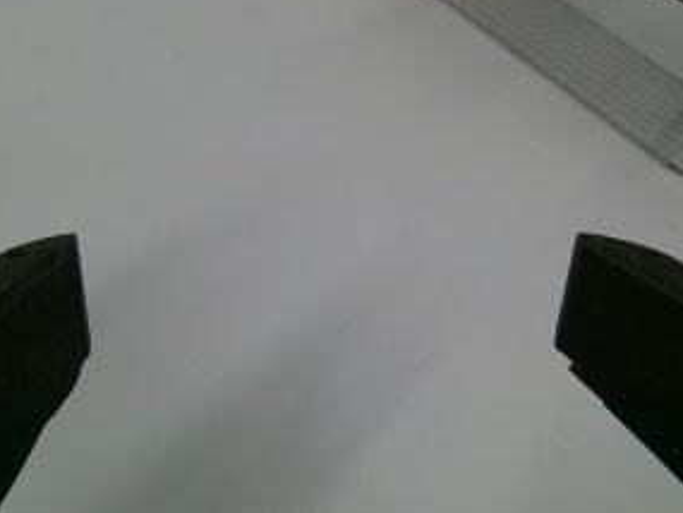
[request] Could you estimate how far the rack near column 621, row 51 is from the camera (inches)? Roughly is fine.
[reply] 15
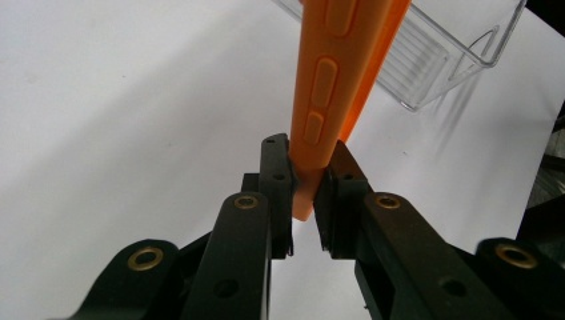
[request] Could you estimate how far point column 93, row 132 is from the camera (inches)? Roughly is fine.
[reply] 7
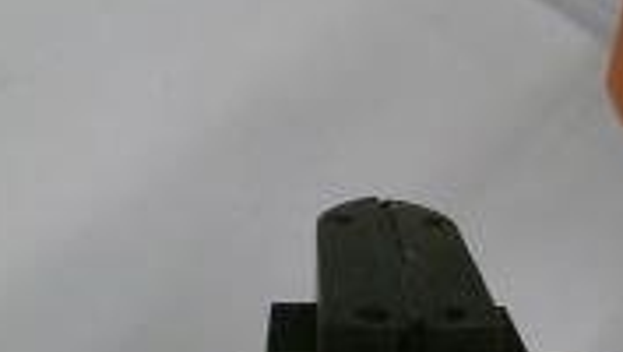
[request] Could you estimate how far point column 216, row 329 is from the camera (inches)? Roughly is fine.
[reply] 9
